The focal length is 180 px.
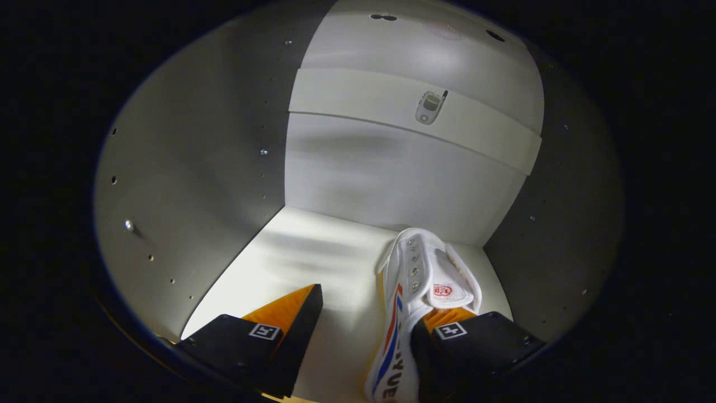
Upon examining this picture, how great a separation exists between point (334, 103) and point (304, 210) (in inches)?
6.63

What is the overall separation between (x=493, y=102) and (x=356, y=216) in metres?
0.25

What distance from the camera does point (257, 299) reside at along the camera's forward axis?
117mm

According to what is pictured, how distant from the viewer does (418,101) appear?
0.517ft

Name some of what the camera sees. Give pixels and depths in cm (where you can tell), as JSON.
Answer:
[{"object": "back panel", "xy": [392, 173], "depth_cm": 21.0}, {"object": "white sneaker", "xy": [417, 291]}, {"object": "shoe cabinet", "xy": [184, 185]}]

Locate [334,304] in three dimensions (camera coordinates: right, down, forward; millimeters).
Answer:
(-24, 94, 135)

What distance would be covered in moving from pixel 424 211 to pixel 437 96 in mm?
165

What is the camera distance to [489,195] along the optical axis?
8.08 inches

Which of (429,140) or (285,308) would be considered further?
(429,140)

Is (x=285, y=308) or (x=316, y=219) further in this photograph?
(x=316, y=219)

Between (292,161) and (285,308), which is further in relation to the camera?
(292,161)

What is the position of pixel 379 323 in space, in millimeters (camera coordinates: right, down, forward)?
(14, 111, 126)

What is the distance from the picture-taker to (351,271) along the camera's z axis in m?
0.17

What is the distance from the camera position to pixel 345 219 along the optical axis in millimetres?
257

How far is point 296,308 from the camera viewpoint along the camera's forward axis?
97 mm

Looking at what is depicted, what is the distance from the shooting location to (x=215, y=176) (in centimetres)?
10.7

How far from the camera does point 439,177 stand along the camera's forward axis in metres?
0.20
